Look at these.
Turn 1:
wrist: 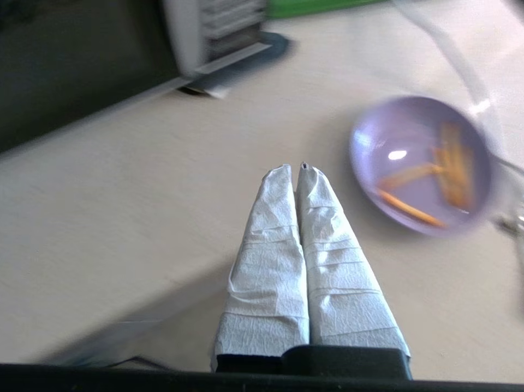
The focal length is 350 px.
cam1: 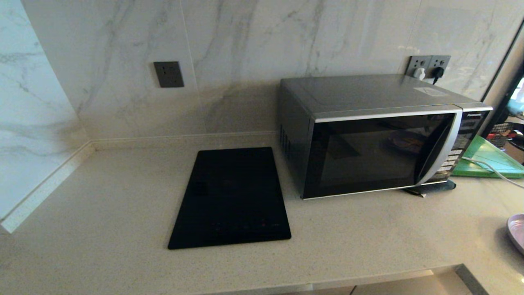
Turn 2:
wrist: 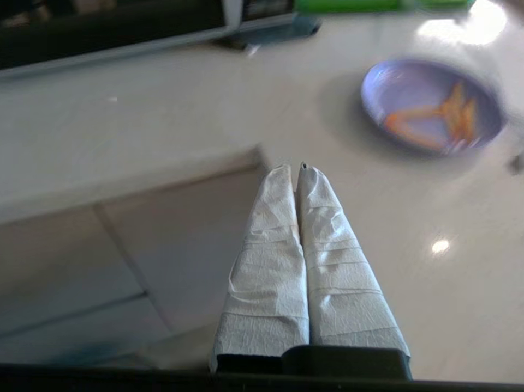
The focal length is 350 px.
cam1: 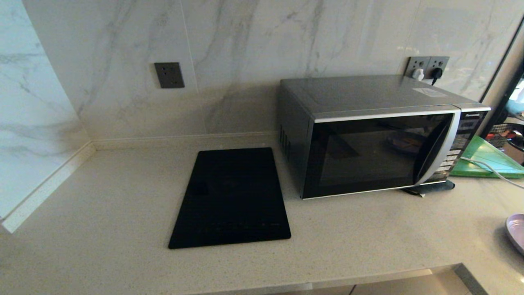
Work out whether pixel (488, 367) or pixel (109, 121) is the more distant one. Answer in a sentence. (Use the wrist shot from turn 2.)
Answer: Comparing pixel (488, 367) with pixel (109, 121), the object at greater depth is pixel (109, 121).
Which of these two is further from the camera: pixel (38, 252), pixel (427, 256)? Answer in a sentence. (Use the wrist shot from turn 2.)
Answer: Of pixel (38, 252) and pixel (427, 256), the more remote from the camera is pixel (38, 252).
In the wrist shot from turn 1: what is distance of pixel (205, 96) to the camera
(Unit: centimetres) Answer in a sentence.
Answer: Pixel (205, 96) has a depth from the camera of 47.0 cm.
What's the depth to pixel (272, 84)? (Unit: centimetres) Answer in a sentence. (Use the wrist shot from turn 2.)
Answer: Judging by eye, pixel (272, 84) is 51.6 cm from the camera.
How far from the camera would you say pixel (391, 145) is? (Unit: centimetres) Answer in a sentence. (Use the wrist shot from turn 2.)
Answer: Pixel (391, 145) has a depth from the camera of 46.4 cm.
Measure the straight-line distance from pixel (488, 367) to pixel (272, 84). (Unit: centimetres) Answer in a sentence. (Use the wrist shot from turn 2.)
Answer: Pixel (488, 367) and pixel (272, 84) sit about 42.5 cm from each other.
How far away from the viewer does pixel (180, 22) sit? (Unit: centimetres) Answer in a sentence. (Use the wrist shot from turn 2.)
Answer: The depth at pixel (180, 22) is 50.8 cm.
